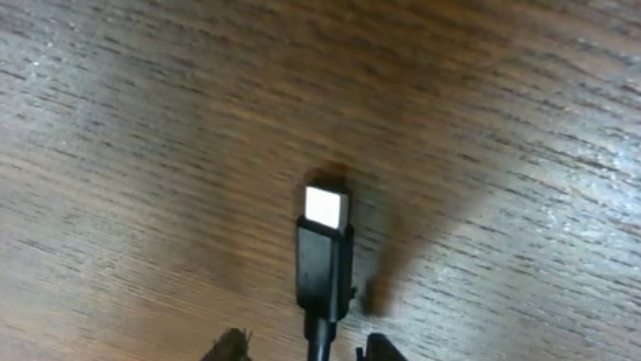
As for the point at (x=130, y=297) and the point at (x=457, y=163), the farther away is the point at (x=130, y=297).
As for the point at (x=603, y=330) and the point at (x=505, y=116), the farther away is the point at (x=603, y=330).
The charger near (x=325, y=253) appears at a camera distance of 79 mm.
